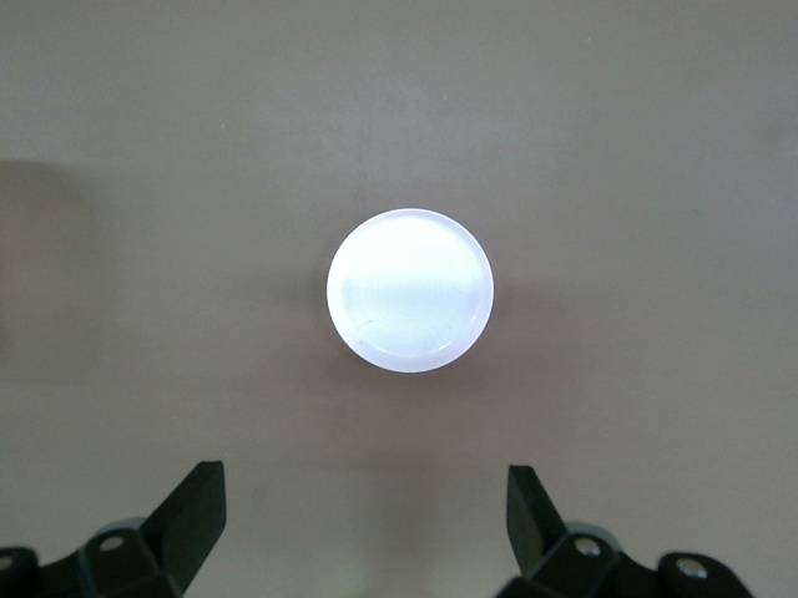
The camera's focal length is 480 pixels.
what depth is the pale round plate at (412,279) at
[1] 98.8cm [2] 55.1cm [3] 177.4cm [4] 318.3cm
=> [2] 55.1cm
Find the gripper displacement, left-right and up-down in the camera view, that aligns it with the pale round plate at (412,279).
[1] 2.6cm to the left / 3.9cm up [2] 2.6cm to the left / 3.9cm down [3] 2.6cm to the right / 3.9cm down [4] 2.6cm to the right / 3.9cm up
=> [4] 2.6cm to the right / 3.9cm up
